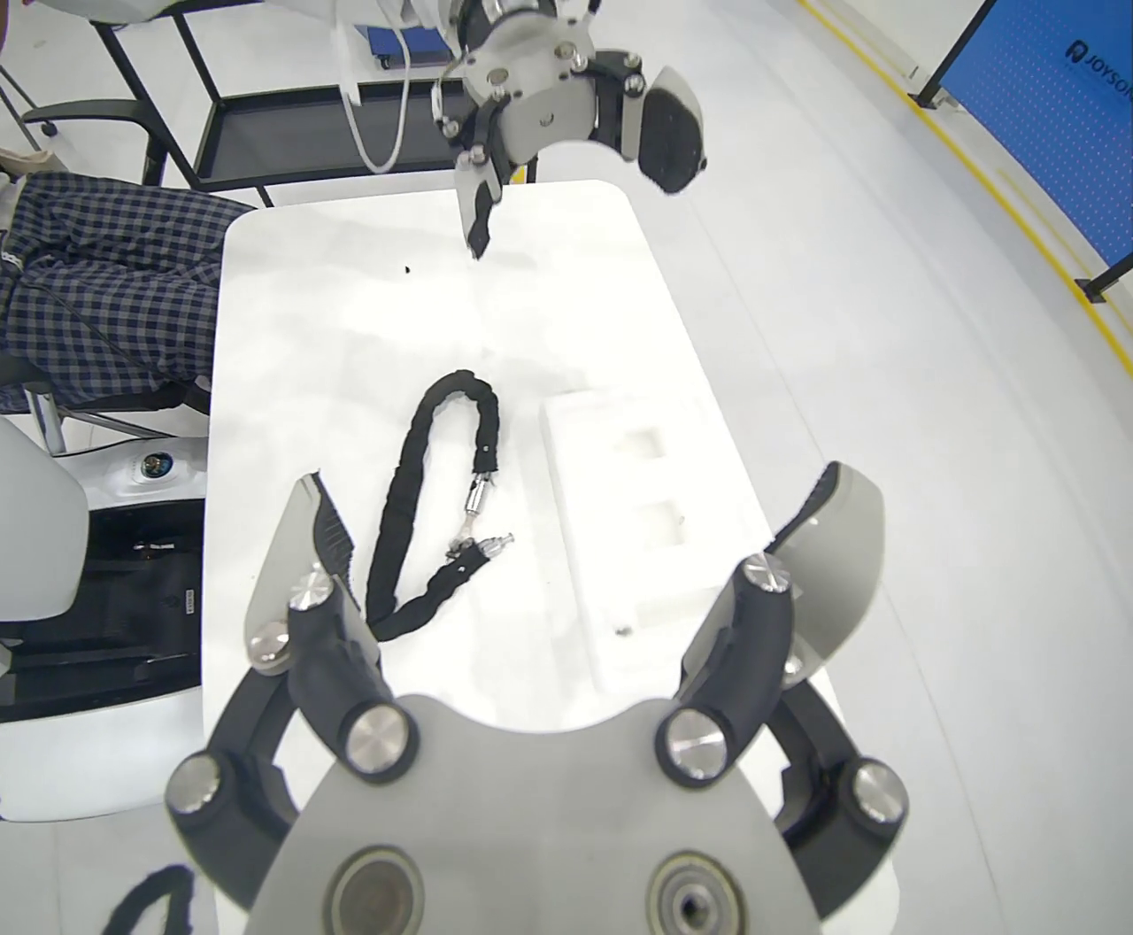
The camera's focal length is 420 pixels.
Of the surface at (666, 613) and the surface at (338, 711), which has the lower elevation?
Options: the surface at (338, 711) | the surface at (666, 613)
the surface at (666, 613)
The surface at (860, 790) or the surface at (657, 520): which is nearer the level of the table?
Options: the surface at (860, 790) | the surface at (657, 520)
the surface at (657, 520)
